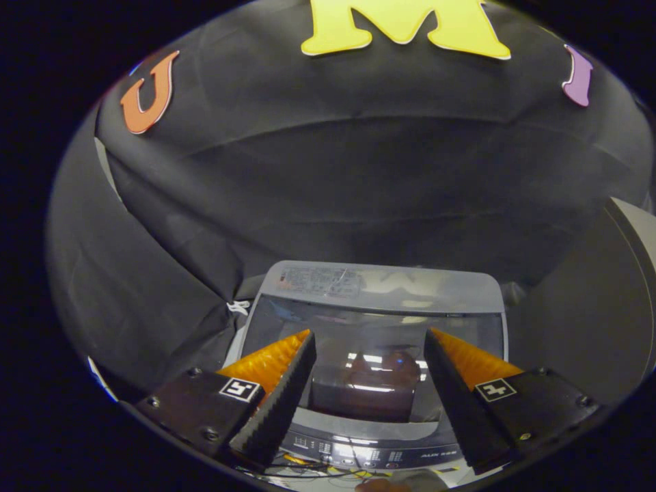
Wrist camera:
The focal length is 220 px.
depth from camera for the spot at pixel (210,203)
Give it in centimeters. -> 64.2 cm
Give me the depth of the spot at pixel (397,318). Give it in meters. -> 0.252 m
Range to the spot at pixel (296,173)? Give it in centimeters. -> 50.7 cm
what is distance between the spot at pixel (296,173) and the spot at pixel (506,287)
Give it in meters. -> 0.970 m
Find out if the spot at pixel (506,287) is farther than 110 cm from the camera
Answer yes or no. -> no
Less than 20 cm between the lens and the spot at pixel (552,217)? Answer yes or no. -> no
